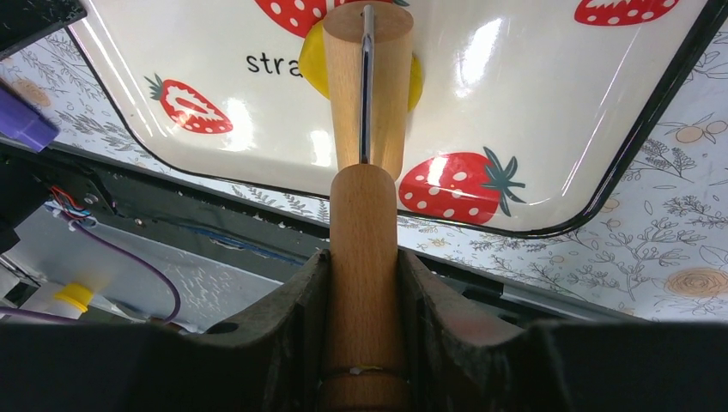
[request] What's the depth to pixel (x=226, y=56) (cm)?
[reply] 24.0 centimetres
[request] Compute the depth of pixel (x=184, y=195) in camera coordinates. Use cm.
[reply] 38.4 centimetres
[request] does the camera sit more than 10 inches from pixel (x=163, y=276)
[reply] yes
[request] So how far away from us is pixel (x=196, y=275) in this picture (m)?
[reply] 0.530 metres
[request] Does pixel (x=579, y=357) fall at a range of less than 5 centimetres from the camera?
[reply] yes
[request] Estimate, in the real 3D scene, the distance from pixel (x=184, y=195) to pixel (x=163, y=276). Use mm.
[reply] 213 millimetres
